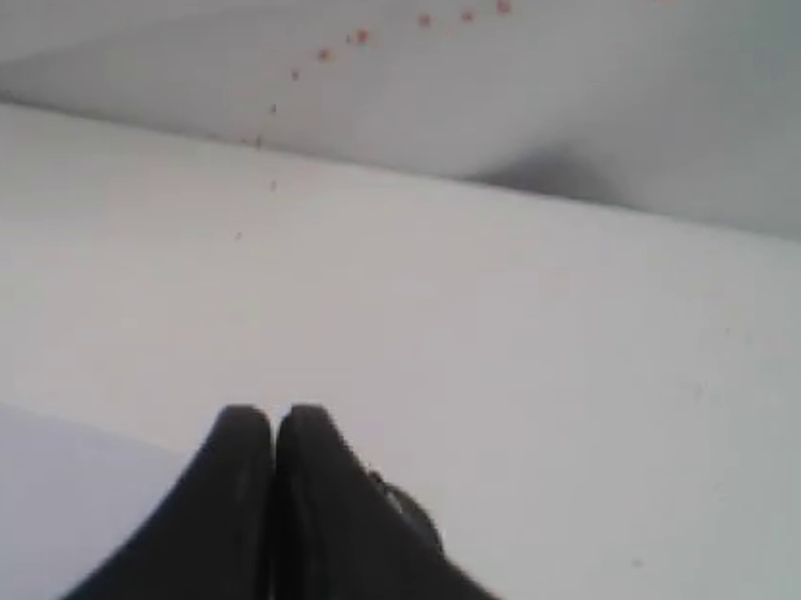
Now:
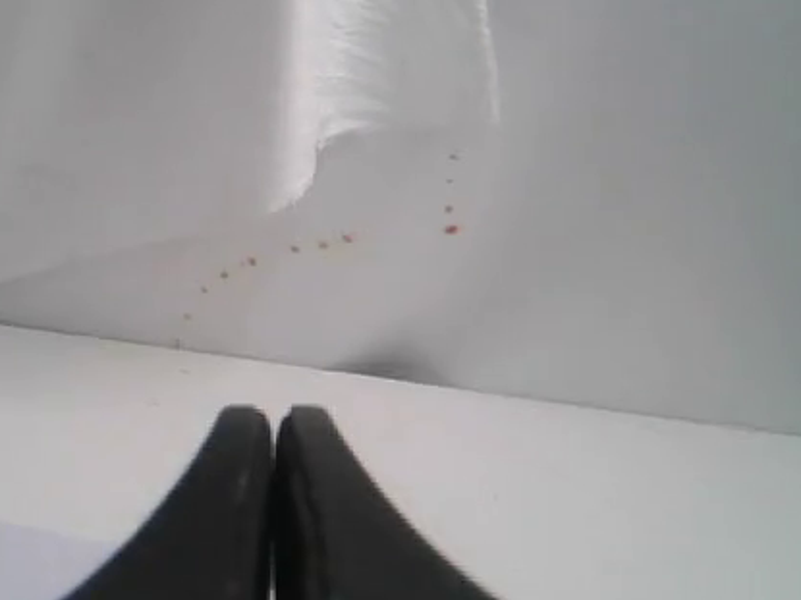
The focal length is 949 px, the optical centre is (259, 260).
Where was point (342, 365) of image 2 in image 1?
[479, 174]
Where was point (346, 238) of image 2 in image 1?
[501, 5]
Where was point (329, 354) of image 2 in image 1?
[461, 158]
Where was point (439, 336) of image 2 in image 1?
[621, 141]
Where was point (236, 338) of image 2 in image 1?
[337, 136]
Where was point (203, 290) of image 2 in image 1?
[293, 75]
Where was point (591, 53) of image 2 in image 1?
out of view
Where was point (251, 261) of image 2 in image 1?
[362, 36]
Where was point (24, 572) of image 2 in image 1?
[75, 487]
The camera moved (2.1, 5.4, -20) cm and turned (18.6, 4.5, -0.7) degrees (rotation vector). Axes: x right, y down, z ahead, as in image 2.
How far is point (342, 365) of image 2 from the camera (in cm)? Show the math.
Same point in image 1: (479, 174)
Lens distortion: small
Corrected for the turn = (479, 174) rotated by (-18.6, -4.5, 0.7) degrees = (405, 488)
Disparity in y = 488 - 365 = 123 px
Pixels from centre = 488 - 260 = 228 px
Depth = (focal length * move down - pixels from centre * move ahead) / disparity = (949 * 5.4 - 228 * (-20)) / 123 = (5124.6 - (-4560)) / 123 = 9684.6 / 123 = 78.7 cm
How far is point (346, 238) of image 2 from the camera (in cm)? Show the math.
Same point in image 1: (501, 5)
Lens distortion: small
Corrected for the turn = (501, 5) rotated by (-18.6, -4.5, 0.7) degrees = (417, 323)
Disparity in y = 323 - 238 = 85 px
Pixels from centre = 323 - 260 = 63 px
Depth = (focal length * move down - pixels from centre * move ahead) / disparity = (949 * 5.4 - 63 * (-20)) / 85 = (5124.6 - (-1260)) / 85 = 6384.6 / 85 = 75.1 cm
